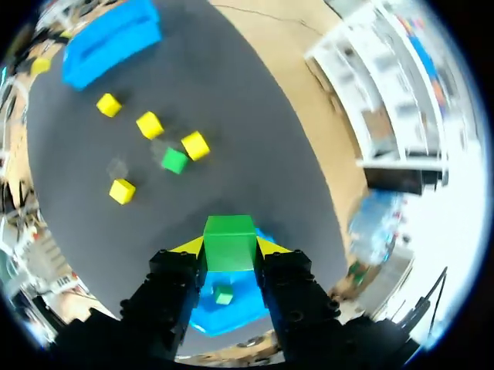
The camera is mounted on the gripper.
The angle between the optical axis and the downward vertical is 15°.
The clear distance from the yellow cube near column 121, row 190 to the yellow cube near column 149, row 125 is 82 mm.
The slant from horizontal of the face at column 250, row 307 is 88°.
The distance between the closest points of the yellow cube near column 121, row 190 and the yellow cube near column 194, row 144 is 112 mm.
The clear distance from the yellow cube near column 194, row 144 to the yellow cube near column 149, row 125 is 39 mm.
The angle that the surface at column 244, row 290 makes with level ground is 2°.
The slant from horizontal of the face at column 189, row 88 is 0°.
